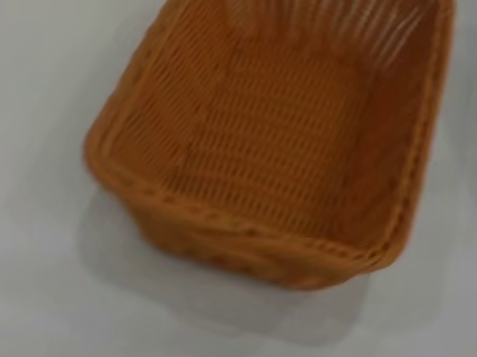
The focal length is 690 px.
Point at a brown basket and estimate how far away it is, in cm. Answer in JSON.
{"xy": [281, 131], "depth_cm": 53.9}
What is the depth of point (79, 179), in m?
0.497
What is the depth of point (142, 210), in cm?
38.5
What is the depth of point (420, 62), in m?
0.518
